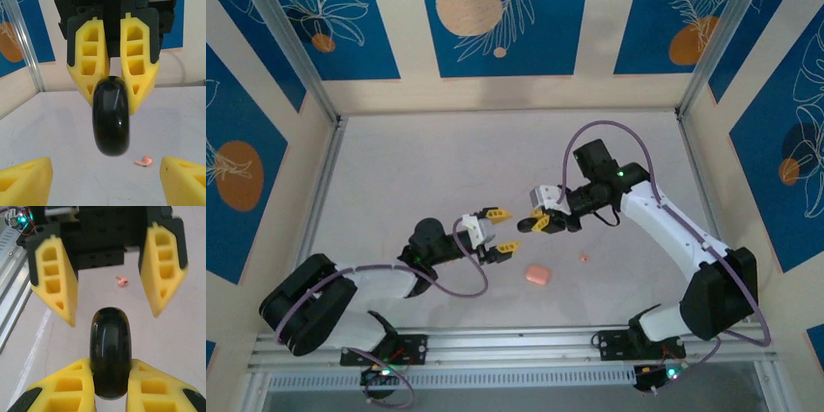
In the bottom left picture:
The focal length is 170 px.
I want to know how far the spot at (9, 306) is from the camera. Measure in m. 0.327m.
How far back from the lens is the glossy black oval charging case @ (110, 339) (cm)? 7.7cm.
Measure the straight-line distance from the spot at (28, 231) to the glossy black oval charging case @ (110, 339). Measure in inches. 16.8in.
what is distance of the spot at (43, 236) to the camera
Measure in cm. 12.5cm.
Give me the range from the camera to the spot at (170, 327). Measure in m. 0.328m.
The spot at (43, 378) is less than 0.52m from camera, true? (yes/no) Yes.
